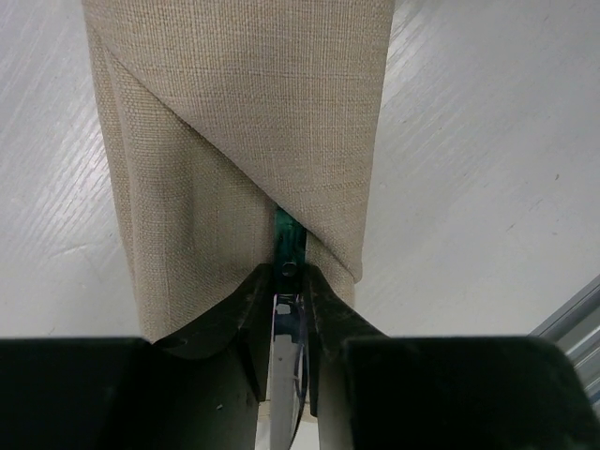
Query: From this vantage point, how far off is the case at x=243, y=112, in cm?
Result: 10.2
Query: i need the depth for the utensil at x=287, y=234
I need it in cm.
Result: 13.3
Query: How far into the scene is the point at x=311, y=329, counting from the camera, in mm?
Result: 85
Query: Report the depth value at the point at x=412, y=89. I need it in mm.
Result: 140
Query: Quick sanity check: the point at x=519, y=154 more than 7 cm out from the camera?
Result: yes
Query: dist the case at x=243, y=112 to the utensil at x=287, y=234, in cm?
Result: 4.8
